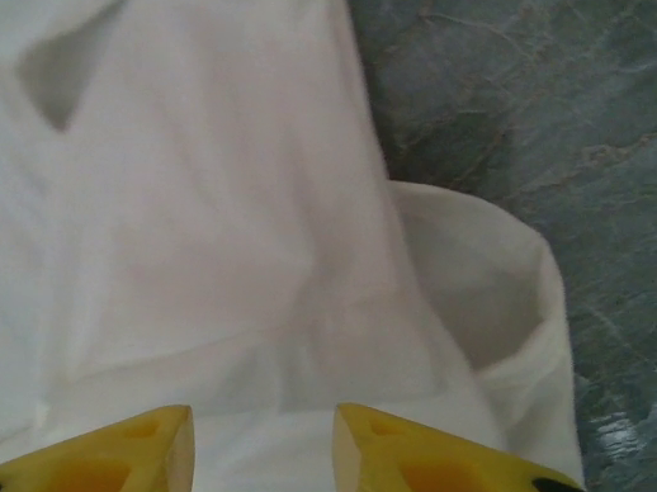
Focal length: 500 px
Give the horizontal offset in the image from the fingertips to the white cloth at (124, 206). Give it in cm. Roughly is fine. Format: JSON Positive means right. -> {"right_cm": -5}
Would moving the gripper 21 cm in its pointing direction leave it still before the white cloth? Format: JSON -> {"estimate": false}
